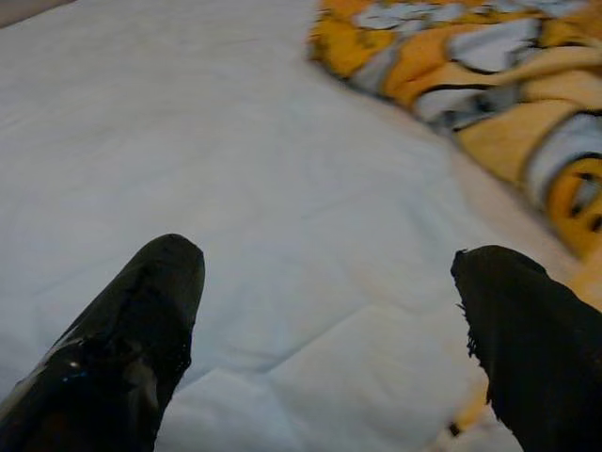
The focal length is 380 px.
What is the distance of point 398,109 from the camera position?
1.422 ft

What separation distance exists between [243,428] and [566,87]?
34.0 cm

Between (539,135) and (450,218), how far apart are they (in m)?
0.088

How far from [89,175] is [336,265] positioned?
0.274 m

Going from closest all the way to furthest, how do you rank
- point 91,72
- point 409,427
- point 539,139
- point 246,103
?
1. point 409,427
2. point 539,139
3. point 246,103
4. point 91,72

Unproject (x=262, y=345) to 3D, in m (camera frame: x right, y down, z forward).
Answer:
(-0.025, 0.079, 0.250)

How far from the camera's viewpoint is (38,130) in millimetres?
465

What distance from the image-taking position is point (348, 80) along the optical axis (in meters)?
0.484

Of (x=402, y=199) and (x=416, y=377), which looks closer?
(x=416, y=377)

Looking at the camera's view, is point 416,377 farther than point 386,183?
No

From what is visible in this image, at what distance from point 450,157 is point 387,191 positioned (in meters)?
0.078

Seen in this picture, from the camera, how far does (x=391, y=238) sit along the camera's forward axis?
0.956ft

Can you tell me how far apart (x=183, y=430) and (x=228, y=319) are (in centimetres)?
7.3

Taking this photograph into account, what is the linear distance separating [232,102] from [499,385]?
1.526ft

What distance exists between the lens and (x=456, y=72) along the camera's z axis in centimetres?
35.7

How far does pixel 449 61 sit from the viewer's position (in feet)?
1.210

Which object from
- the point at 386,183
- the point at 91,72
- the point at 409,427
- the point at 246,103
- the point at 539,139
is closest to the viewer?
the point at 409,427

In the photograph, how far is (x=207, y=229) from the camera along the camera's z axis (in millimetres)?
317

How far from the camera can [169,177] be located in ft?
1.226

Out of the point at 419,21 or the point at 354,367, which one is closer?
the point at 354,367

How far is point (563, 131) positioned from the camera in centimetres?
27.6

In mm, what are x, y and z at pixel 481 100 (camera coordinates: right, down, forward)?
(160, -110, 337)

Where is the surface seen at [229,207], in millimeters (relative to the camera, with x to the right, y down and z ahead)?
(-63, -14, 334)
